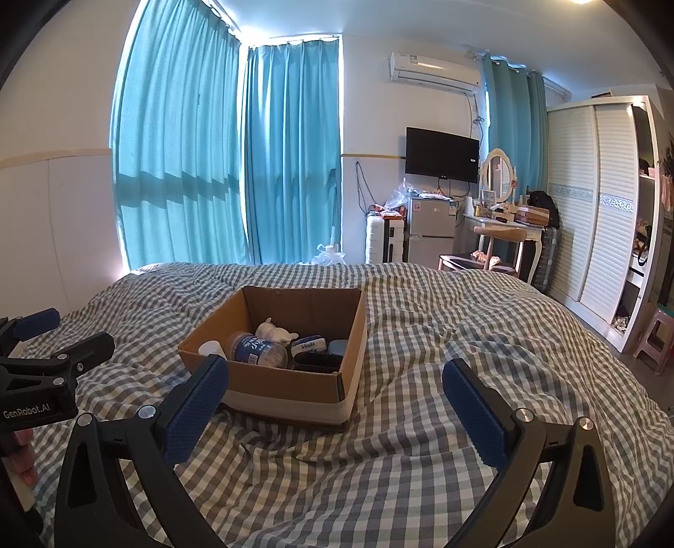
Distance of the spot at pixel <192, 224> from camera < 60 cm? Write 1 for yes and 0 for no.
0
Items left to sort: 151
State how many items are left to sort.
151 items
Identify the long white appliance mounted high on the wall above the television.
It is an air conditioner.
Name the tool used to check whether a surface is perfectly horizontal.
A spirit level
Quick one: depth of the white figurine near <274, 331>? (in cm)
About 41.8 cm
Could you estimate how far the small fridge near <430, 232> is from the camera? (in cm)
About 198.1 cm
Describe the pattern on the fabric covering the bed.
Checked, like gingham
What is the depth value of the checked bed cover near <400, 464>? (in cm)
About 19.5 cm
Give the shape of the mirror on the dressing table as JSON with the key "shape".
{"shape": "oval"}
